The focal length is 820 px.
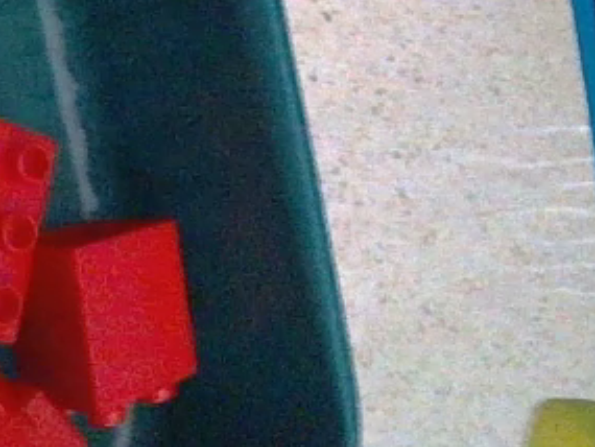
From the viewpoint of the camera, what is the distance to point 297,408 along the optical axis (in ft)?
0.66

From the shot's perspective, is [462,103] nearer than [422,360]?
No

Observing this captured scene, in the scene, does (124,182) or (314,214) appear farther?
(124,182)

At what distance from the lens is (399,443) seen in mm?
337

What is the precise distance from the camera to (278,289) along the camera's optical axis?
0.642 ft

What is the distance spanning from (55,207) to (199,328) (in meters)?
0.05

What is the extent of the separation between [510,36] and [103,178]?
0.28 m

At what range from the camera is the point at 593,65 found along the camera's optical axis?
53.8cm

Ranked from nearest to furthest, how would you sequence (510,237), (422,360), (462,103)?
(422,360) < (462,103) < (510,237)

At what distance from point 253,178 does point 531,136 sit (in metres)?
0.29

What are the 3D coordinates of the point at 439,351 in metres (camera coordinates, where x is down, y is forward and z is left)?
(0.053, 0.363, -0.058)

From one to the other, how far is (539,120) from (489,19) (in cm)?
6.8

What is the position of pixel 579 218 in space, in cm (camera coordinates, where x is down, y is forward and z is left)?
(-0.5, 48.9, -15.5)

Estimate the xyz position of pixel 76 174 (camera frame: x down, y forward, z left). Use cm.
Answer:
(-1.3, 20.8, 5.8)

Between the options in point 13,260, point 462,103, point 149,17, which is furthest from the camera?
point 462,103

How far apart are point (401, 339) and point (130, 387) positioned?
0.568 ft

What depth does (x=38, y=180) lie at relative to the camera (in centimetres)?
17.4

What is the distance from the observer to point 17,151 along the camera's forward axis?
0.17m

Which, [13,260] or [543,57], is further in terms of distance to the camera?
[543,57]

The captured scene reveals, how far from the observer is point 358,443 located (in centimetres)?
19.9

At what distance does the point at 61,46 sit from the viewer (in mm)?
204

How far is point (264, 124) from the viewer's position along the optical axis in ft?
0.61

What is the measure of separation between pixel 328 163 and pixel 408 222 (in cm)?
5.7
